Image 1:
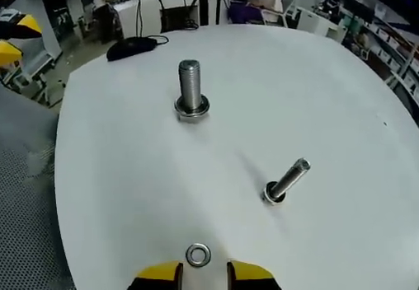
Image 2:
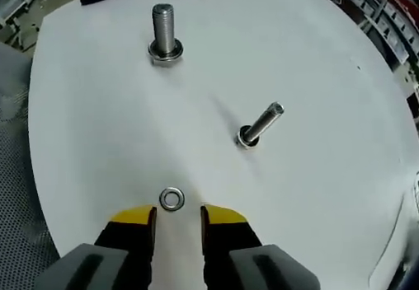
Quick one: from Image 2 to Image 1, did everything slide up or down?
down
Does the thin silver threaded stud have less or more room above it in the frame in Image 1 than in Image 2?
more
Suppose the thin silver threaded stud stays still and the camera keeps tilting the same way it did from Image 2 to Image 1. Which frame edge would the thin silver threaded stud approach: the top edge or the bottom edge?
the bottom edge
